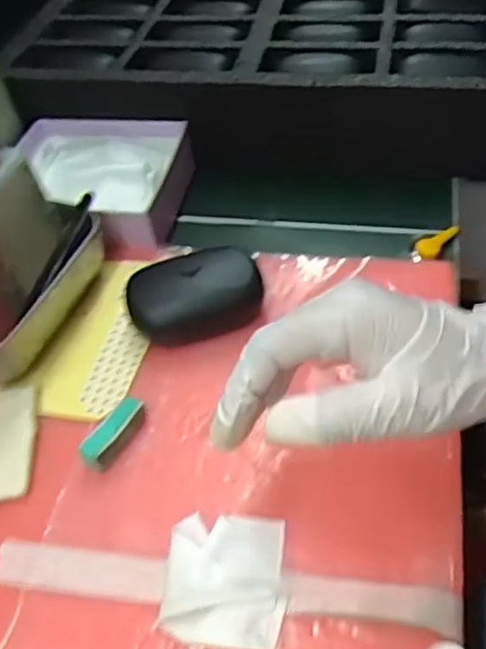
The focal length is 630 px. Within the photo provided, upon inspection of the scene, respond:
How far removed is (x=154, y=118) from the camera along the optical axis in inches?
19.43

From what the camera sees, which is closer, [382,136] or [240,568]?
[240,568]

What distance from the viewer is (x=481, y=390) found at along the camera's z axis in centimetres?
25.1

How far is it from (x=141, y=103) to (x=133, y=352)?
8.14 inches

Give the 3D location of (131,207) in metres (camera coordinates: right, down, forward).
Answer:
(-0.084, -0.088, 0.474)

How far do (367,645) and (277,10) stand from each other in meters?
0.473

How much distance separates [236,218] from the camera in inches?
18.82

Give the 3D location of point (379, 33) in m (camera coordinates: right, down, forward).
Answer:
(0.108, -0.230, 0.482)

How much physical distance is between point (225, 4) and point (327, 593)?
471 mm

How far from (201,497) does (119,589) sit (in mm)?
57

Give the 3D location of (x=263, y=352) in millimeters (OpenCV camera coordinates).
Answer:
(8, 11, 254)

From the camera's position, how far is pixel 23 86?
1.586 feet

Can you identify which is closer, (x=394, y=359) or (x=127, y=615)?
(x=394, y=359)

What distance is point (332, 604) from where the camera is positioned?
0.292 metres

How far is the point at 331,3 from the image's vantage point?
0.528m

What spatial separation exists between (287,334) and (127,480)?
144 mm

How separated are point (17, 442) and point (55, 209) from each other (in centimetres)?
15.1

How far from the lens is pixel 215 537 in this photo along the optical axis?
311 mm

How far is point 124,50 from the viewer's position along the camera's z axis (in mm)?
510

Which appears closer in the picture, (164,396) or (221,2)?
(164,396)

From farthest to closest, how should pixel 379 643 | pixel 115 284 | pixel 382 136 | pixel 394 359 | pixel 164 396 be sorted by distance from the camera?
1. pixel 382 136
2. pixel 115 284
3. pixel 164 396
4. pixel 379 643
5. pixel 394 359

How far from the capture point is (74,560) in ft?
1.052

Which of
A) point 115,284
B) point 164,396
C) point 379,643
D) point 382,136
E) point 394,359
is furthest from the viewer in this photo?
point 382,136
